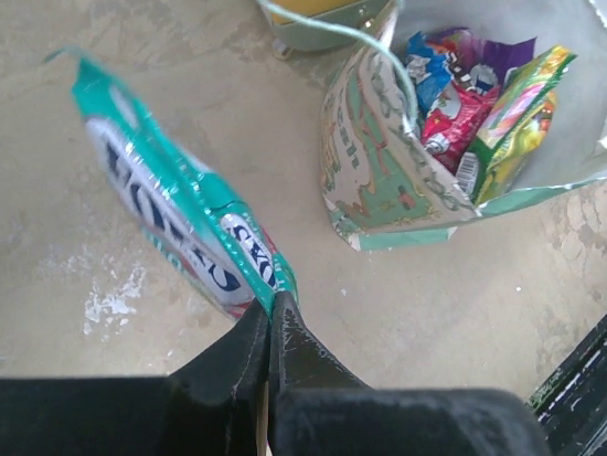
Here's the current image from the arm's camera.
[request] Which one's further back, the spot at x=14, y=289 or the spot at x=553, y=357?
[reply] spot at x=553, y=357
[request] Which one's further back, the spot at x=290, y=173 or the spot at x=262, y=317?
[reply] spot at x=290, y=173
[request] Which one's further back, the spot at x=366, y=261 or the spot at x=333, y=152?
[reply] spot at x=366, y=261
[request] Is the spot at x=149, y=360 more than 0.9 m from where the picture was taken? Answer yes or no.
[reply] No
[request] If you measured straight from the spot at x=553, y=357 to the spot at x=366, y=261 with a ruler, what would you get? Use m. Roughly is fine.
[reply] 0.25
